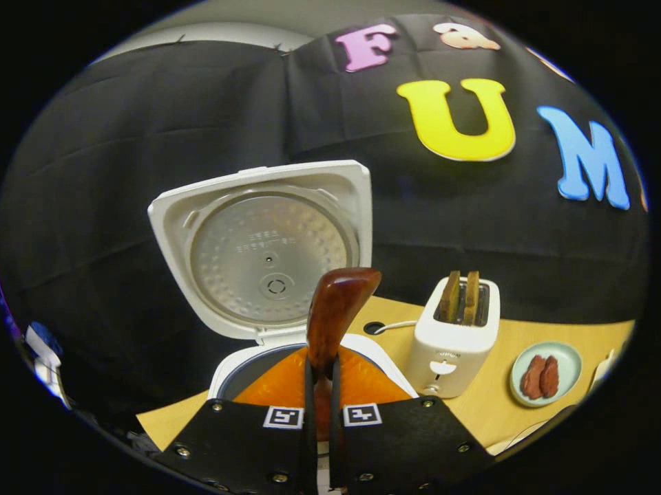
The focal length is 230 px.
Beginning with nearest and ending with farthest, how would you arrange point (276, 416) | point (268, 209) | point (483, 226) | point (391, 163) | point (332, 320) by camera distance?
point (276, 416)
point (332, 320)
point (268, 209)
point (483, 226)
point (391, 163)

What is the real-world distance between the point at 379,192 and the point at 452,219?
247 millimetres

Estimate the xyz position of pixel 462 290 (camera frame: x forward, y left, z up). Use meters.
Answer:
(0.328, -0.228, -0.082)

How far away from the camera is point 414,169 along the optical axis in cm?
58.6

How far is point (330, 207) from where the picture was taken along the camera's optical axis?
0.222m

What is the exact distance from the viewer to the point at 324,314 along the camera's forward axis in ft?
0.311

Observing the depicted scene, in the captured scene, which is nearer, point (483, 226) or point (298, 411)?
point (298, 411)

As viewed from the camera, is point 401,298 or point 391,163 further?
point 401,298

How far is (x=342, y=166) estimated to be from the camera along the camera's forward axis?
0.203 m

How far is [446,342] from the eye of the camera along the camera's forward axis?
235mm

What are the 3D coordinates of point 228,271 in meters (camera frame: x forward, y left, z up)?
(0.223, 0.111, -0.030)

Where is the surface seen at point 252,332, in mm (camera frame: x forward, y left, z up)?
(255, 100, -125)

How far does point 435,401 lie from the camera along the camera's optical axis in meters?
0.061

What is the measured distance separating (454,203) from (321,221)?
19.61 inches

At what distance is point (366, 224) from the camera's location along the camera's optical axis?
0.238 metres

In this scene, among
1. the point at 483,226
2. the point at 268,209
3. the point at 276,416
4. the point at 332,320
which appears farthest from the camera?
the point at 483,226

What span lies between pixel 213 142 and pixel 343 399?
36.58 inches

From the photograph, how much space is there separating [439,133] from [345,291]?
0.642 m

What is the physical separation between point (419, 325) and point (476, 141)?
55.5 centimetres

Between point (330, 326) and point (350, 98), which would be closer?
point (330, 326)

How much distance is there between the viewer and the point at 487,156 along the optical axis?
439 millimetres

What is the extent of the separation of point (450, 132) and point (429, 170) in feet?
0.500

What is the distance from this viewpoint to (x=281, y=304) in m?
0.258
